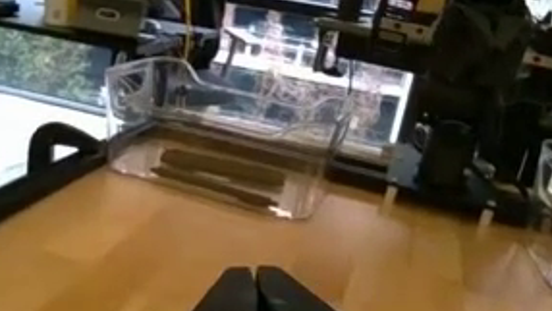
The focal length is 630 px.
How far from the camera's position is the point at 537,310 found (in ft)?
1.807

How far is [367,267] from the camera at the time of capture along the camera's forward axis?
566 millimetres

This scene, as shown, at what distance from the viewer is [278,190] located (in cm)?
68.8

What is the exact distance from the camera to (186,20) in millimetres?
2509

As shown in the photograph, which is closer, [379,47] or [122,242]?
[122,242]

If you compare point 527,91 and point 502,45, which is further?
point 527,91

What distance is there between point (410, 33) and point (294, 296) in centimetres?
52.8

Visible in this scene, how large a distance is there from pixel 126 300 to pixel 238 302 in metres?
0.372

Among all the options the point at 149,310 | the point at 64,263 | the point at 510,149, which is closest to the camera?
the point at 149,310

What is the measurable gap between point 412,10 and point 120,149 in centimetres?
34.3

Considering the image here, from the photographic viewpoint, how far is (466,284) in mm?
570

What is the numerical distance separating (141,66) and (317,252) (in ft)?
1.047

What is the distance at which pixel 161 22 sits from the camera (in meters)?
2.299

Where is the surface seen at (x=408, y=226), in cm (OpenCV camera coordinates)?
(13.7, 7.6, 68.0)

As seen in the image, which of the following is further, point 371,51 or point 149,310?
point 371,51

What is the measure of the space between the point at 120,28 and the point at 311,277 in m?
1.770

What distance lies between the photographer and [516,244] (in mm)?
689

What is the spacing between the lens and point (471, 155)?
0.759 meters

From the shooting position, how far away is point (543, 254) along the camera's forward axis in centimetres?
67.1

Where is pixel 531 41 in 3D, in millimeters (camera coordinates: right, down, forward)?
(221, -99, 585)

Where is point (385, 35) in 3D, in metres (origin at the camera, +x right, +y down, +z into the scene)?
(0.097, -0.108, 0.596)

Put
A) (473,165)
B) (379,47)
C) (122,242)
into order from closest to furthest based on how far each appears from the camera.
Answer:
(122,242), (379,47), (473,165)

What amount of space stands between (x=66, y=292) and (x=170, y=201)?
0.670 ft
